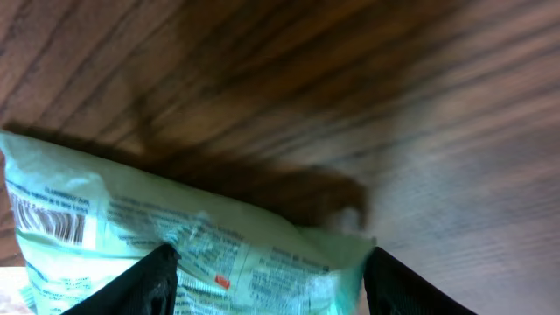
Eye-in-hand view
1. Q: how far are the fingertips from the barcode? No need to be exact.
about 0.07 m
